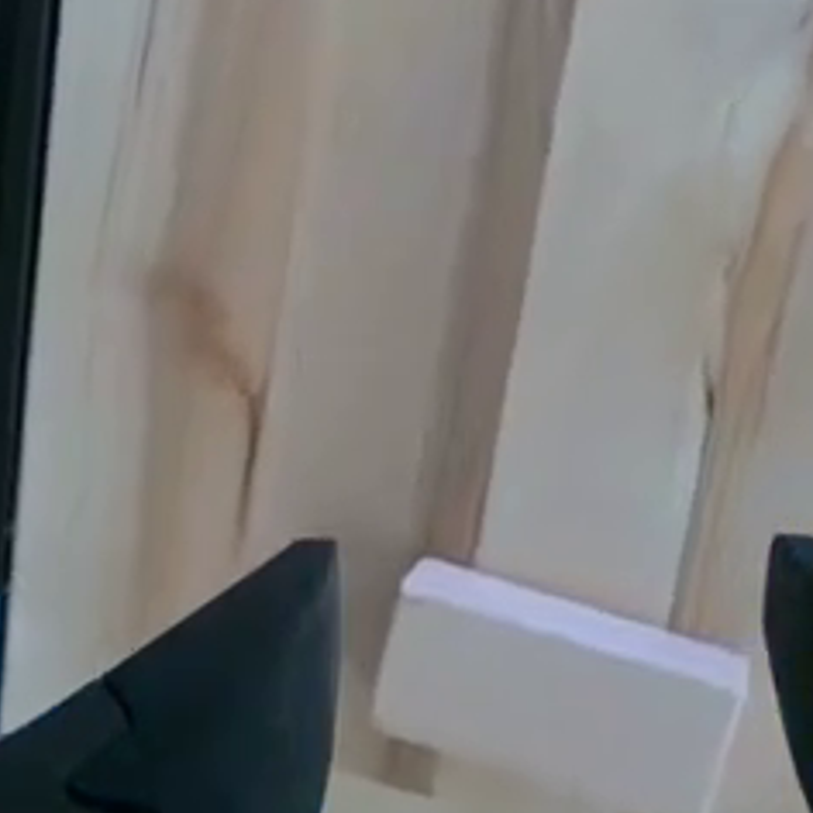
width of the plain light-wood block at [532, 683] in scene ... 3.1 centimetres.
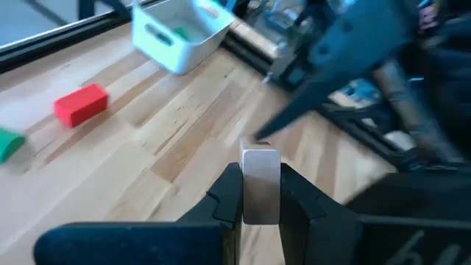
width of the red block at [82, 104] in scene ... 4.0 centimetres.
